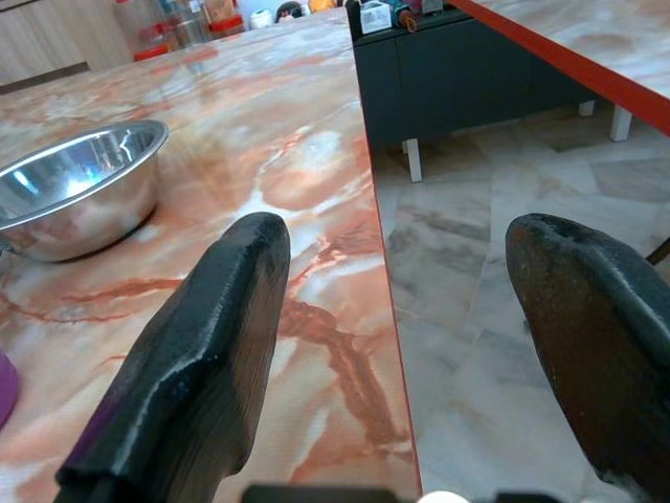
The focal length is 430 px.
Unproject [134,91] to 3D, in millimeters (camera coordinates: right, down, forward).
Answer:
(-274, -212, 587)

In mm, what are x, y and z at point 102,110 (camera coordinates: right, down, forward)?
(-293, -170, 539)

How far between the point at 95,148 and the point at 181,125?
14.3 centimetres

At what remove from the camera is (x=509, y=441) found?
81.5 cm

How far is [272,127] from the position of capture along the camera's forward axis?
0.334 m

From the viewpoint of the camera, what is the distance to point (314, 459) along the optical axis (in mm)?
113

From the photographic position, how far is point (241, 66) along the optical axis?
552 millimetres

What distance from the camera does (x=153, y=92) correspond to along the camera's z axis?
21.72 inches

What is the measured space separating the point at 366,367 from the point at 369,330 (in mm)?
15

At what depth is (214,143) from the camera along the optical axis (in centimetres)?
33.6

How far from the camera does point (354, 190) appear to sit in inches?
8.80

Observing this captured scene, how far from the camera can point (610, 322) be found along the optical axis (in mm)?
62

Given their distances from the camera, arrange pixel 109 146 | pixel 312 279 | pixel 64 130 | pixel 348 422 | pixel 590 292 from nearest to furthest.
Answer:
pixel 590 292, pixel 348 422, pixel 312 279, pixel 109 146, pixel 64 130

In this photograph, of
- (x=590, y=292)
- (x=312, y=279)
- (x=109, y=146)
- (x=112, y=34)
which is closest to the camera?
(x=590, y=292)

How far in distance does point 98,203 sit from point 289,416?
14.9 centimetres

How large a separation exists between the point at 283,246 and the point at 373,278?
0.262 ft

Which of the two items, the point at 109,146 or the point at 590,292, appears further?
the point at 109,146

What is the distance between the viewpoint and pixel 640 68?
0.808 feet

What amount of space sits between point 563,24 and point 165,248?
1.176 ft

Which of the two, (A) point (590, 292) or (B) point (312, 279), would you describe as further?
(B) point (312, 279)

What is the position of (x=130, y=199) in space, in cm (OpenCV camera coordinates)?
(-10.7, -2.3, 22.4)

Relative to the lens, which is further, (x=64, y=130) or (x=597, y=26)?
(x=64, y=130)

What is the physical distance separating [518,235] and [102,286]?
192 mm
